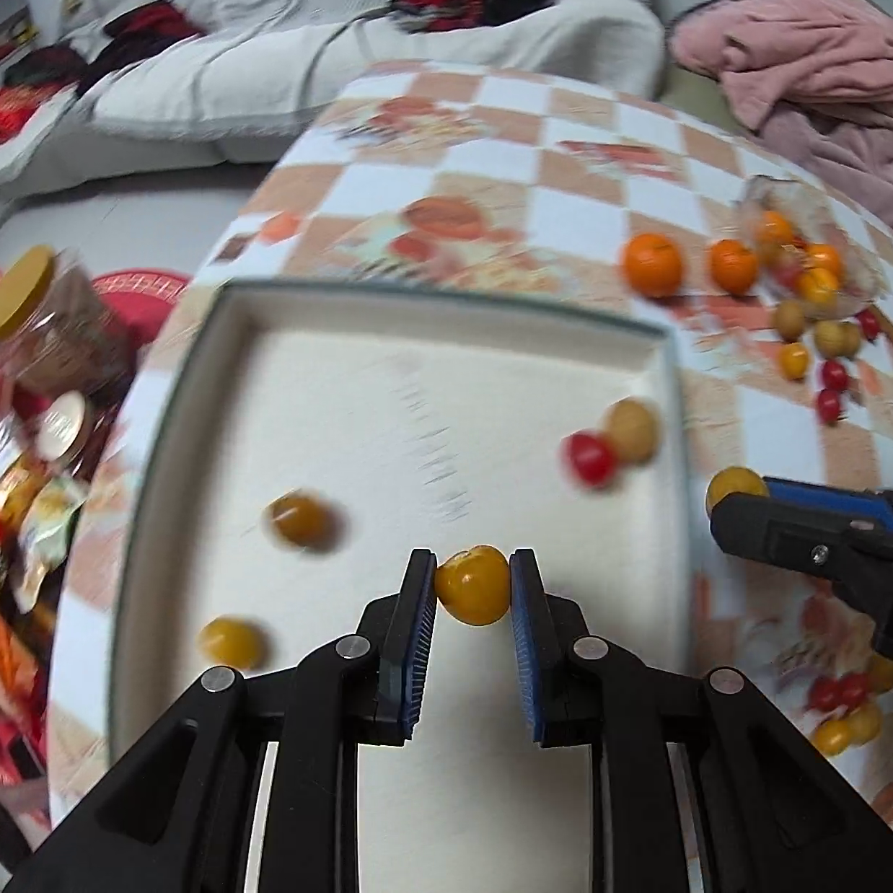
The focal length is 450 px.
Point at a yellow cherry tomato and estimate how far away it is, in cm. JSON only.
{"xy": [470, 581], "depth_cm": 11.0}
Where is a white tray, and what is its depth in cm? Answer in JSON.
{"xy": [426, 412], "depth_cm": 19.2}
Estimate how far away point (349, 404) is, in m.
0.191
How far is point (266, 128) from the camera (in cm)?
71.4
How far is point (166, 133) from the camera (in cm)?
70.4
